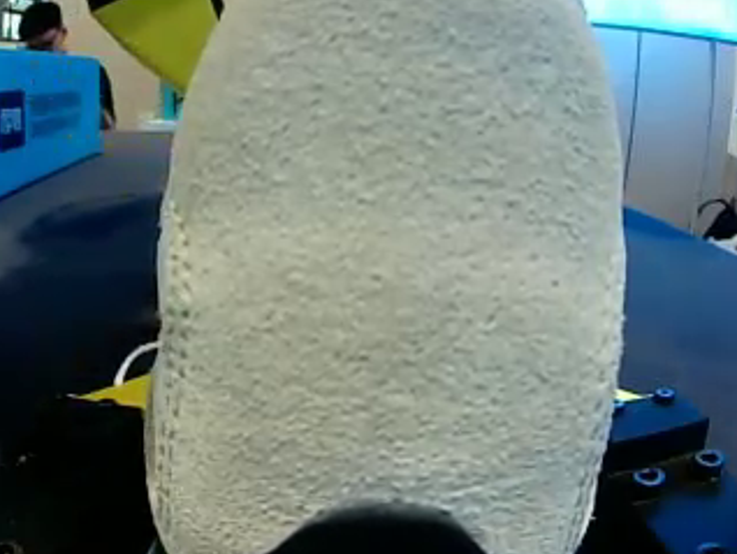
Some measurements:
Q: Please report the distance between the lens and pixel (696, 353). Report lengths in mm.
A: It's 201 millimetres away.
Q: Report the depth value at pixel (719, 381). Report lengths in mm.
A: About 176 millimetres from the camera.
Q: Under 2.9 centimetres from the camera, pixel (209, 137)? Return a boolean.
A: false
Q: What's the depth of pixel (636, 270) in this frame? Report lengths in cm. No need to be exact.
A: Somewhere near 31 centimetres.
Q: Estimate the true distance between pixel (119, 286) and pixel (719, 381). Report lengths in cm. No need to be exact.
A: Roughly 30 centimetres in a straight line.
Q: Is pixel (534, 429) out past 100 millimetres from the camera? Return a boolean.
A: false
